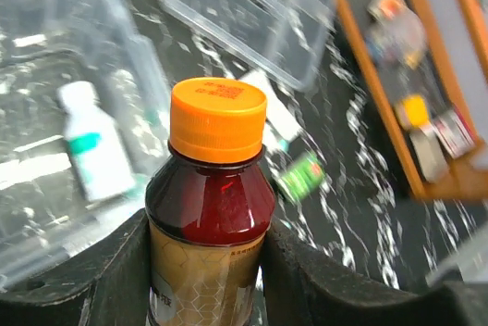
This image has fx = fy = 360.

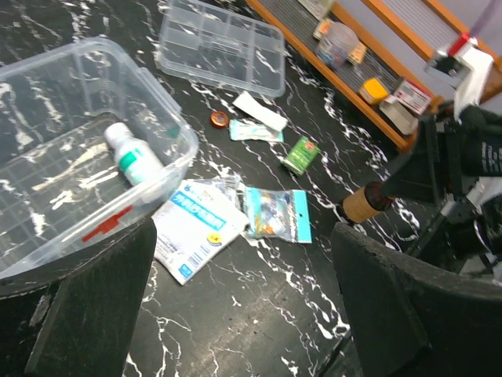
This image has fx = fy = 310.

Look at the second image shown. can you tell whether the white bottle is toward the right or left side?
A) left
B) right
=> A)
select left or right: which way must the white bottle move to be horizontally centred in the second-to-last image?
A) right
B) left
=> A)
